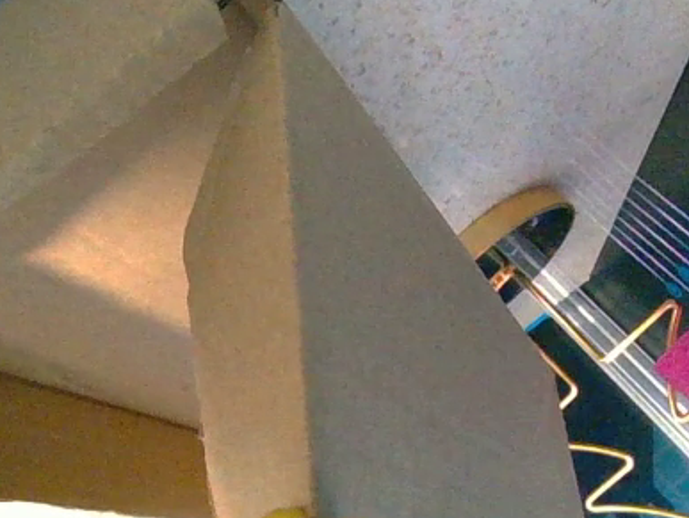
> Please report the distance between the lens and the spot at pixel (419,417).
13.8 centimeters
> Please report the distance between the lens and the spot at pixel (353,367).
11.6 centimeters
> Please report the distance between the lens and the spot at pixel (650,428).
81.8 centimeters
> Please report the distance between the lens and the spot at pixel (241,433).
12.3 centimeters
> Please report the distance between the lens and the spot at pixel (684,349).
37.2 centimeters
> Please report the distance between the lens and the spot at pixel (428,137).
35.1 centimeters
